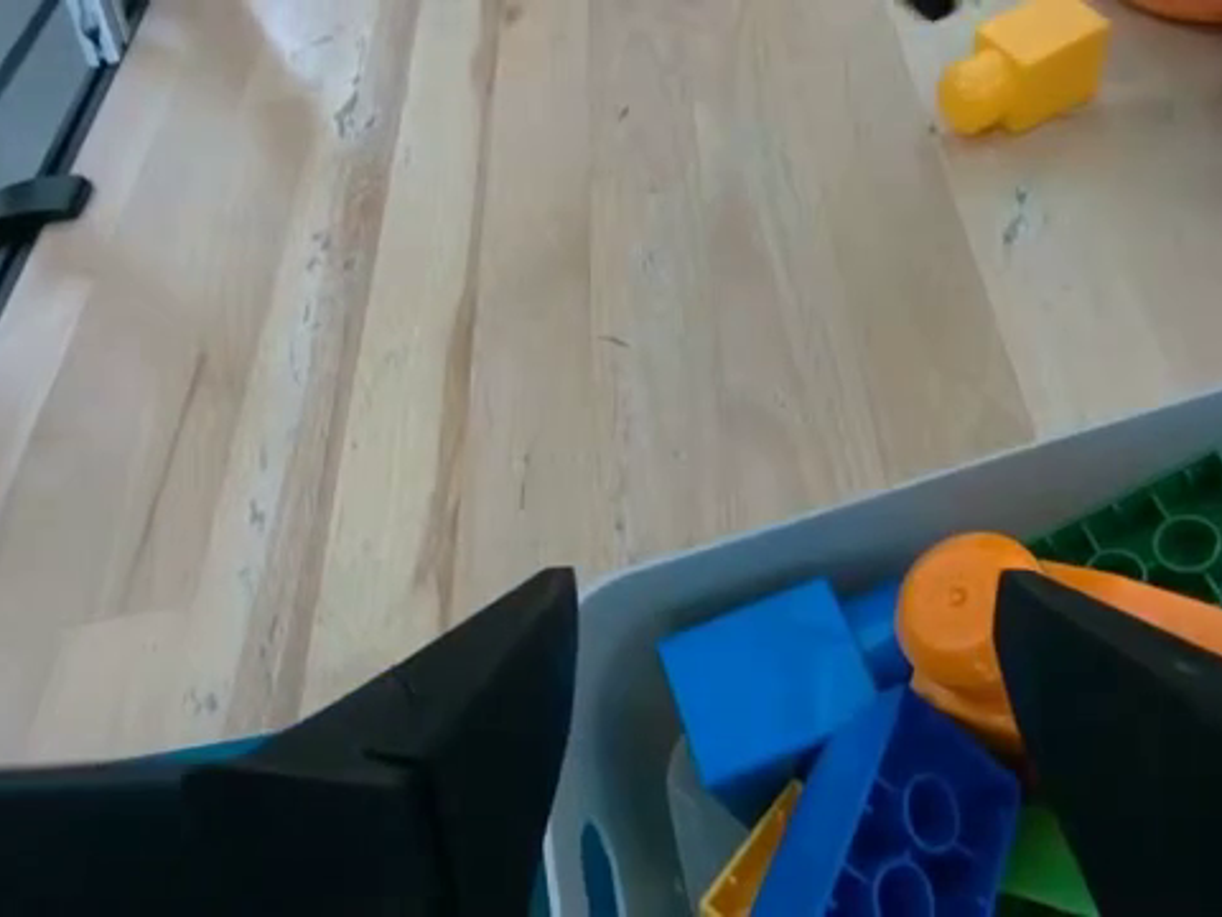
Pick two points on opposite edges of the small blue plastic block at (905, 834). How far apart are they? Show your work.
True span ~ 3.4 cm
Edge pixels: (803, 792), (1001, 874)
Span in the image = sqrt((1001 - 803)**2 + (874 - 792)**2) = 214 px
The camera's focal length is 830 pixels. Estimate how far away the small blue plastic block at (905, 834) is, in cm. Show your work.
Distance from the camera = focal length * true span / span in the image = 830 * 3.4 / 214 = 13.2 cm
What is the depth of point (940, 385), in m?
0.263
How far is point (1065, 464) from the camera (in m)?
0.166
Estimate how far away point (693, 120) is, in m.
0.349
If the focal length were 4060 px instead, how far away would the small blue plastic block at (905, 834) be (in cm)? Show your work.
Distance from the camera = focal length * true span / span in the image = 4060 * 3.4 / 214 = 64.5 cm
